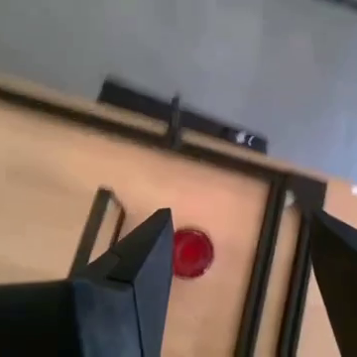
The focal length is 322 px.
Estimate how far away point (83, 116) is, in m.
0.429
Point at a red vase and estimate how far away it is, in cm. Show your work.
Location: (191, 251)
Edges: (193, 228), (193, 278)
Size in pixels = 278 - 228 = 50 px
True size ≈ 6.1 cm
Distance = focal length * true size / size in pixels = 322 * 6.1 / 50 = 39.3 cm
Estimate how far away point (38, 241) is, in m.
0.367
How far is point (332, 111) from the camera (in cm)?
148.0
